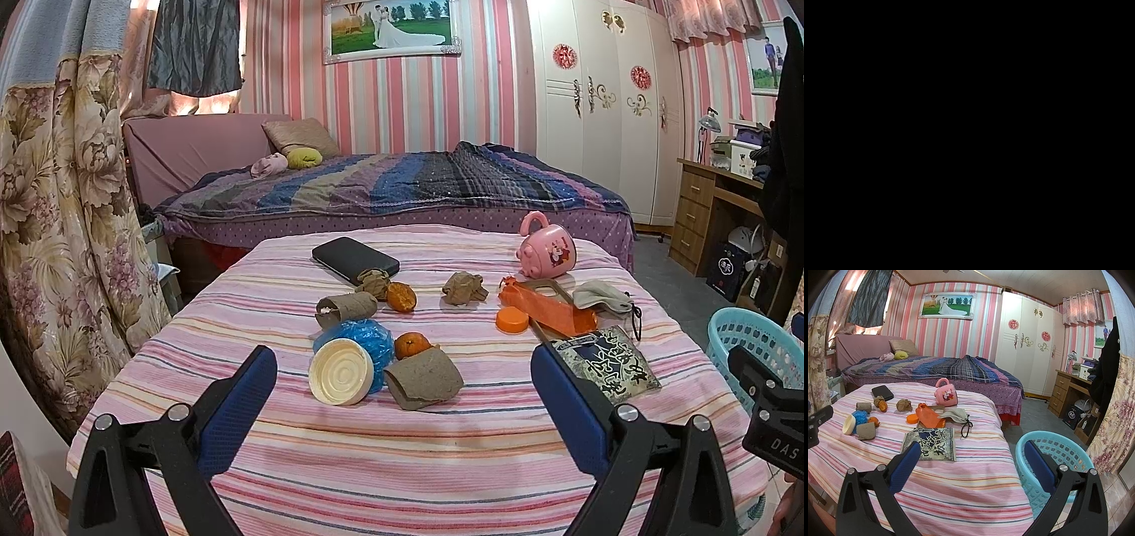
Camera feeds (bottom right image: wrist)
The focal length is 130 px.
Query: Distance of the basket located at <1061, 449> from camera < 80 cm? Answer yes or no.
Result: Yes
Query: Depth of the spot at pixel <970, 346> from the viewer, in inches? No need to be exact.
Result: 107
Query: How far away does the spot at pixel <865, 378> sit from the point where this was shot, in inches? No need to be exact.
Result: 37
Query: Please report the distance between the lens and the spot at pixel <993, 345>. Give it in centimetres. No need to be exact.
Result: 272
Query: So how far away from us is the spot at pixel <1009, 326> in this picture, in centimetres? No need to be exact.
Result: 201
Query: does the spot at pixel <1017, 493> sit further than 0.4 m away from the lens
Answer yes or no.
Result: No
